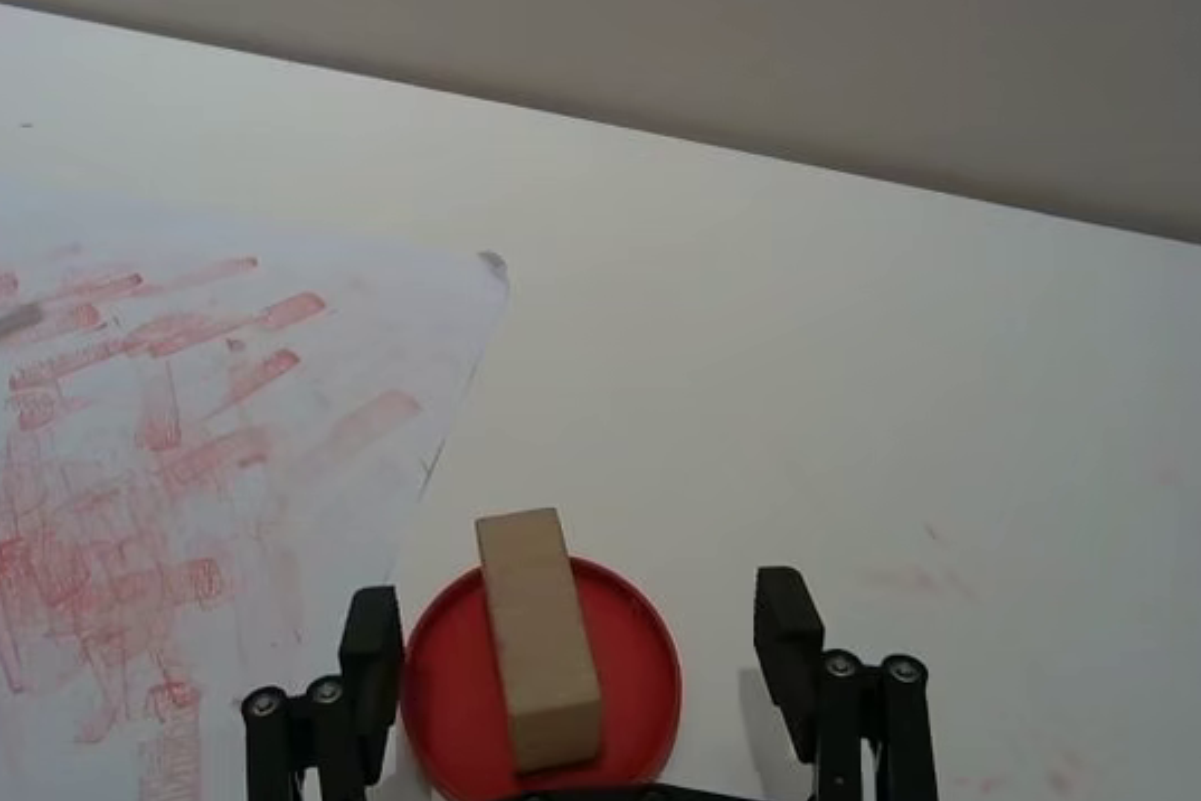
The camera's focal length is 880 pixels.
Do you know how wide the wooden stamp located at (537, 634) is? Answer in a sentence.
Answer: The breadth of the wooden stamp located at (537, 634) is about 1.8 centimetres.
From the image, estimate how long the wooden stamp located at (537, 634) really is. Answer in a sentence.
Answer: A ruler laid along the wooden stamp located at (537, 634) would read about 5.3 centimetres.
